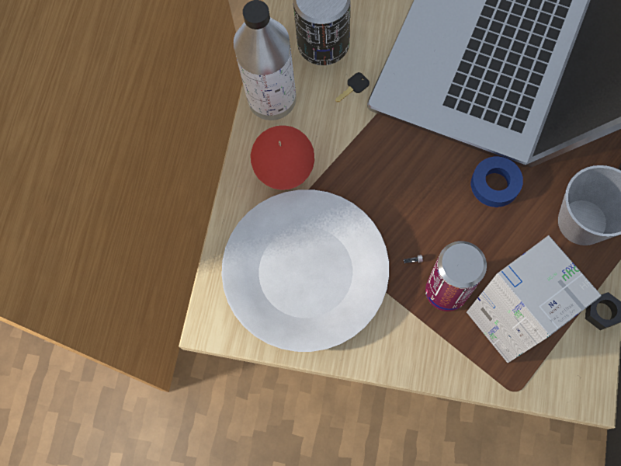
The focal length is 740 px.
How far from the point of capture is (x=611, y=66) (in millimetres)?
876

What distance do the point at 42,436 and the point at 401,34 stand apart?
50.79 inches

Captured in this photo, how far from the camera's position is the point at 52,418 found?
176.0 centimetres

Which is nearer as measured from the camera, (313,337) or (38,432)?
(313,337)

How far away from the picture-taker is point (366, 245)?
94.1cm

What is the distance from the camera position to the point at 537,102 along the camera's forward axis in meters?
0.994

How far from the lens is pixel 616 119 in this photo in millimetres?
805

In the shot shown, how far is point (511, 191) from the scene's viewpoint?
0.949m

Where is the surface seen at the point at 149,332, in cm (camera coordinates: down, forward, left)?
(20.4, 152.4, 33.2)

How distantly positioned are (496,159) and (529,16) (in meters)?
0.227

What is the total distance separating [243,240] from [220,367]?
90.1 centimetres

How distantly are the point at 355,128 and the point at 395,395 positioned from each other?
91.6 cm

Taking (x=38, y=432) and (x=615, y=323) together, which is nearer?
(x=615, y=323)

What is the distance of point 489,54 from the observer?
1.017 meters

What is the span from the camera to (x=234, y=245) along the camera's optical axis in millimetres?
942

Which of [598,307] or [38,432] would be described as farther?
[38,432]

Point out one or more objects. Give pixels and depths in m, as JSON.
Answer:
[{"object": "laptop", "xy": [506, 74], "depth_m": 1.008}, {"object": "cup", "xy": [591, 206], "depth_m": 0.955}, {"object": "key", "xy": [355, 85], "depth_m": 1.023}]

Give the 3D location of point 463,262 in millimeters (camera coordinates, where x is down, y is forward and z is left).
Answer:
(32, 805, -166)
